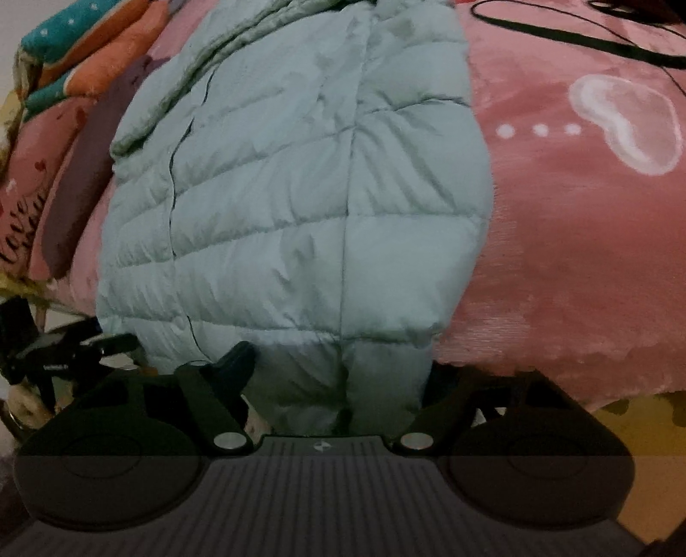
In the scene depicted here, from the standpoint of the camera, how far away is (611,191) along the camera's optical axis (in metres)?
0.10

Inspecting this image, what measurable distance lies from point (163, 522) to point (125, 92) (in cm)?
64.9

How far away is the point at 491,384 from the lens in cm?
8.4

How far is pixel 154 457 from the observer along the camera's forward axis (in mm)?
47

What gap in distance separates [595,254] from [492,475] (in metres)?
0.11

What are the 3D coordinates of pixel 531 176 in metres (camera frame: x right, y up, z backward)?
(0.085, 0.050, -0.121)

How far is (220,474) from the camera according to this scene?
47 millimetres

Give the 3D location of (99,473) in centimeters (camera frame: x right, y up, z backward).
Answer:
(-4.5, -3.4, -3.8)

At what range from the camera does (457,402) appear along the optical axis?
0.07m

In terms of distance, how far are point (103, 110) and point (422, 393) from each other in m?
0.68

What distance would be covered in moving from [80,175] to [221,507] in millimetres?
658

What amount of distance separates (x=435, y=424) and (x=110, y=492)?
2.68 inches

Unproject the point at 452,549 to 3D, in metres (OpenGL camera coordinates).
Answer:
(0.016, -0.037, -0.032)

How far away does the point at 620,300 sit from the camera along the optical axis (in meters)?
0.10

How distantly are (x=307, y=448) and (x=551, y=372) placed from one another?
115mm

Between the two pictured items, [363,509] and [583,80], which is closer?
[363,509]

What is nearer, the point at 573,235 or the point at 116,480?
the point at 116,480

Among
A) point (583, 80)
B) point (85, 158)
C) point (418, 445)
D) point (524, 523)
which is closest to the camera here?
point (524, 523)

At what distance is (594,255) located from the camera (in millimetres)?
107

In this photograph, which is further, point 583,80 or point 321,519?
point 583,80

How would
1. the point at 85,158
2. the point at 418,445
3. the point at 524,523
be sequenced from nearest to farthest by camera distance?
the point at 524,523 < the point at 418,445 < the point at 85,158

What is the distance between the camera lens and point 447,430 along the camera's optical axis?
0.209 ft

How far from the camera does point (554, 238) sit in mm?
117
